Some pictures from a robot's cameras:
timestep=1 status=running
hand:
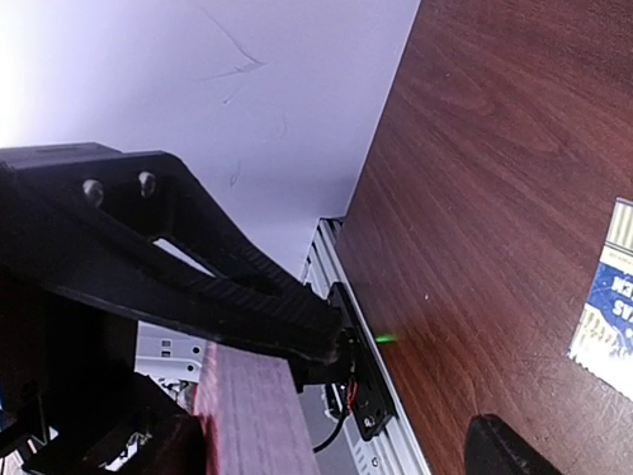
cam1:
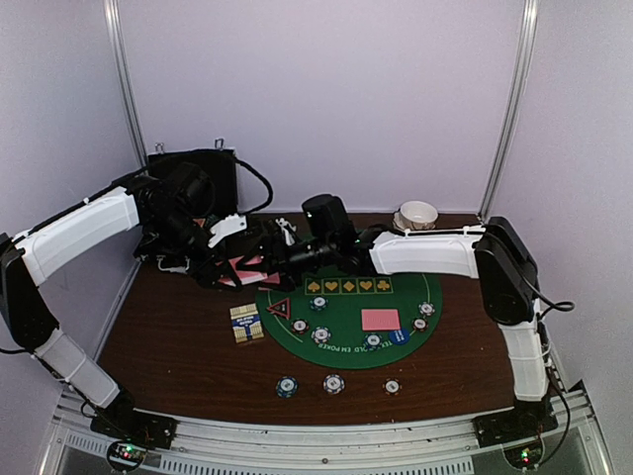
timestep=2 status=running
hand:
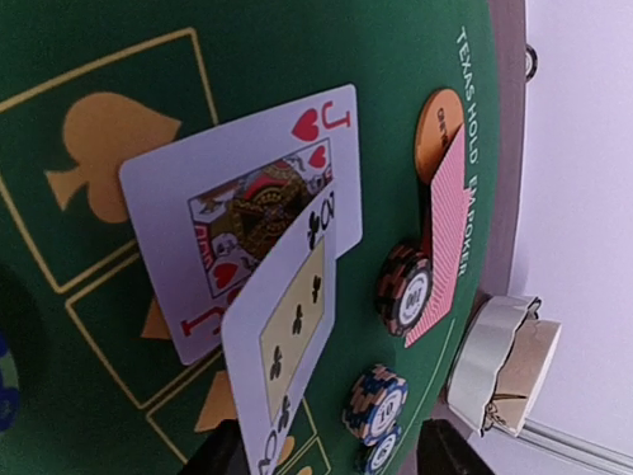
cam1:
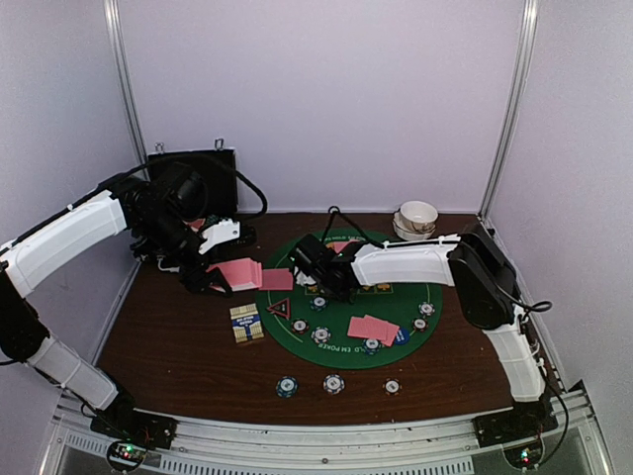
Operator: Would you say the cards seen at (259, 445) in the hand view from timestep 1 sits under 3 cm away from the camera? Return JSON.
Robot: {"result": false}
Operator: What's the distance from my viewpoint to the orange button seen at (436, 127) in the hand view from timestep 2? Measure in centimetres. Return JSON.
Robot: {"result_cm": 19.4}
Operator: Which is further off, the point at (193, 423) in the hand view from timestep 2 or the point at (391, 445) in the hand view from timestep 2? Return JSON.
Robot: {"result": "point at (391, 445) in the hand view from timestep 2"}
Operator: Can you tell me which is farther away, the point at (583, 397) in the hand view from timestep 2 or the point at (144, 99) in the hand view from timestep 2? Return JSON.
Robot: {"result": "point at (583, 397) in the hand view from timestep 2"}
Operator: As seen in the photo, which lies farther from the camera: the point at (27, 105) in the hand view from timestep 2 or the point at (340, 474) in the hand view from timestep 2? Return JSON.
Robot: {"result": "point at (340, 474) in the hand view from timestep 2"}
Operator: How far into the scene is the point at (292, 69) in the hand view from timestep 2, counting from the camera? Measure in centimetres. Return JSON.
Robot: {"result_cm": 11.9}
